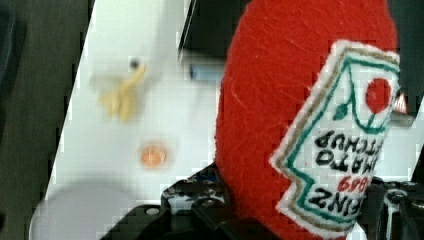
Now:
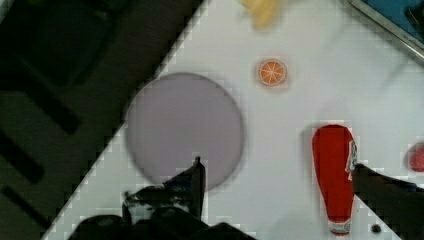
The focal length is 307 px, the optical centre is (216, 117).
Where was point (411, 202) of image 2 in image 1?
on the gripper
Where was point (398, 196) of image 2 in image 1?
on the gripper
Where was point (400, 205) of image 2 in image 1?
on the gripper
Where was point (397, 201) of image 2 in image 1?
on the gripper
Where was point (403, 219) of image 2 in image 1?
on the gripper
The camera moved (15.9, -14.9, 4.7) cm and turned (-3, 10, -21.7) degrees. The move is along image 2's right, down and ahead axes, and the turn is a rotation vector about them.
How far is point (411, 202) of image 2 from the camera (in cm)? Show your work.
Match in image 1: it moves with the camera, so can't triangulate
Depth ≈ 12.1 cm
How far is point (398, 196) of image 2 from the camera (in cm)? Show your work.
Match in image 1: it moves with the camera, so can't triangulate
Depth ≈ 12.8 cm
